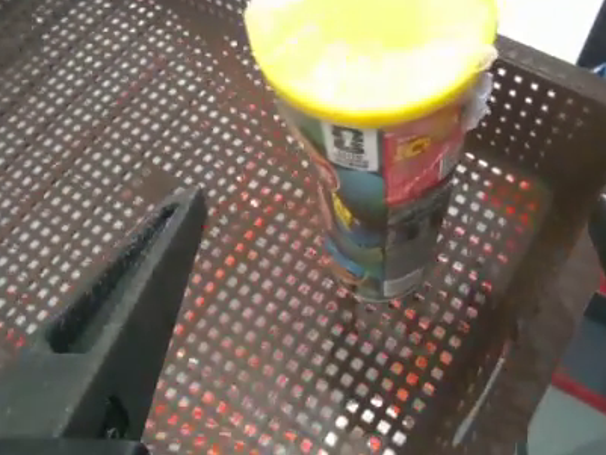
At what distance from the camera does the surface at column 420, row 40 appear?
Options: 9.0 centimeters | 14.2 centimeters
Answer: 14.2 centimeters
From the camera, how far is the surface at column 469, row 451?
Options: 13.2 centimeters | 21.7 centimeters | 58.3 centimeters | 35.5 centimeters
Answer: 21.7 centimeters
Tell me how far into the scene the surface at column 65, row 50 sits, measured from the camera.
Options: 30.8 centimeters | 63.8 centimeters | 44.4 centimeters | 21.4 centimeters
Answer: 44.4 centimeters
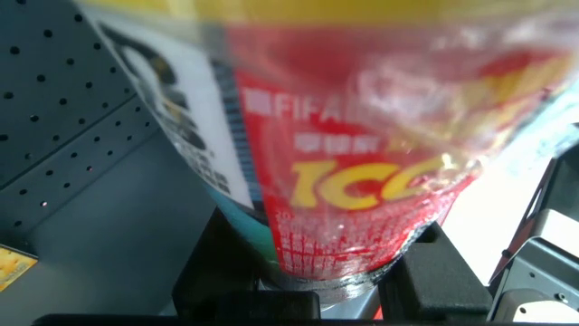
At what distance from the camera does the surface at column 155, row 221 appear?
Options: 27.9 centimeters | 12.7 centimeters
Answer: 27.9 centimeters
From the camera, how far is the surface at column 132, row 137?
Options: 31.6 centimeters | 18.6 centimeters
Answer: 31.6 centimeters
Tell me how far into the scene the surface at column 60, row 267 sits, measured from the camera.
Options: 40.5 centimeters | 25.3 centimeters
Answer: 25.3 centimeters
